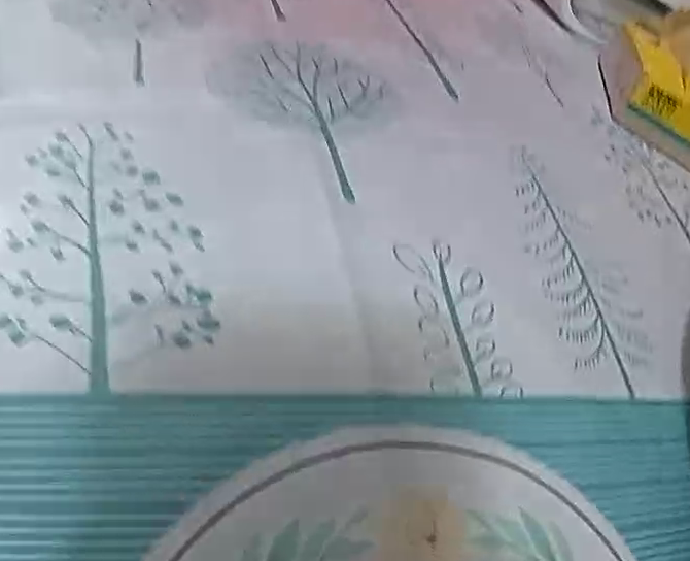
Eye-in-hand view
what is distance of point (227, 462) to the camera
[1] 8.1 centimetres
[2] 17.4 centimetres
2
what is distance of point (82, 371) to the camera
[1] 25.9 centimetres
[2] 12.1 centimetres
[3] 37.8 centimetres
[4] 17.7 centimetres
4
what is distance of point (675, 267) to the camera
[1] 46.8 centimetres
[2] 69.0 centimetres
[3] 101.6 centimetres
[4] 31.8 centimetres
4
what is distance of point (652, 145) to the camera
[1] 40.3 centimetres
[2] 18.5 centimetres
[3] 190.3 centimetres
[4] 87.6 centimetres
1
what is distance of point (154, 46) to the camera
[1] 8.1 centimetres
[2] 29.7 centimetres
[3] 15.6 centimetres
2
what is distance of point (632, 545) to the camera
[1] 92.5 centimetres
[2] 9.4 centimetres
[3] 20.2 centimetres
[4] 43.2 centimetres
3
